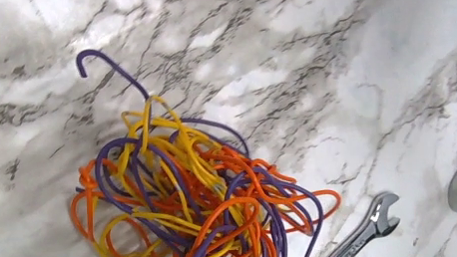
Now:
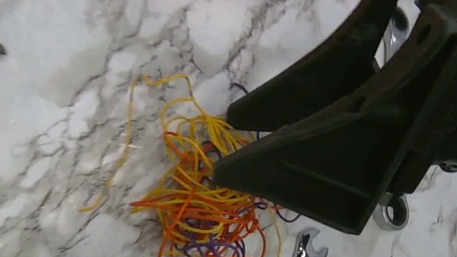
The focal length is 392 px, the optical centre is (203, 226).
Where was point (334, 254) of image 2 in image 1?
[401, 226]
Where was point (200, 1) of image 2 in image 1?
out of view
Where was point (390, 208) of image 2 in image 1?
out of view
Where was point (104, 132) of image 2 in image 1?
[200, 1]
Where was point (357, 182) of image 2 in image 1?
moved
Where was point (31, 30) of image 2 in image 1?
out of view
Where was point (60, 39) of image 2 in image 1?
out of view
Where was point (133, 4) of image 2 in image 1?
out of view
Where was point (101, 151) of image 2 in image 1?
[191, 28]
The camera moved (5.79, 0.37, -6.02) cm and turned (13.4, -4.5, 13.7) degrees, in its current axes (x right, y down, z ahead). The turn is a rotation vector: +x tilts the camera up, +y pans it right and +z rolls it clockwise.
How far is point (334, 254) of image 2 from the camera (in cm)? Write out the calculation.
Match in image 1: (401, 226)
Lens distortion: small
With the camera's turn undone = (401, 226) rotated by (-13.4, 4.5, -13.7) degrees = (449, 266)
Shift in x = 449 - 334 = 115 px
Pixels from centre = 449 - 203 = 246 px
Depth = (focal length * move right - pixels from centre * move ahead) / shift = (392 * 5.79 - 246 * (-6.02)) / 115 = (2269.68 - (-1480.92)) / 115 = 3750.6 / 115 = 32.6 cm
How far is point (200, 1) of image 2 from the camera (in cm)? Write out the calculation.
Match in image 1: out of view, so can't triangulate
Estimated depth: about 29.7 cm
